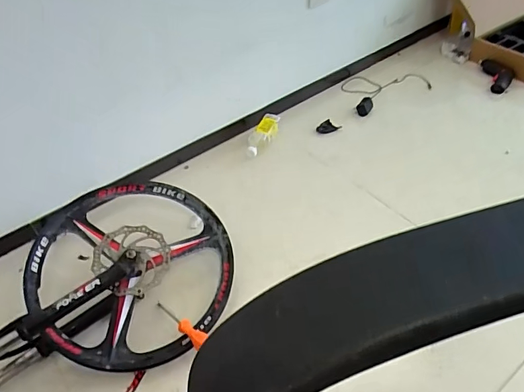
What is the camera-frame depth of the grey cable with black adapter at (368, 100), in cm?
152.8
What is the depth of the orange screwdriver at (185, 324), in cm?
88.0
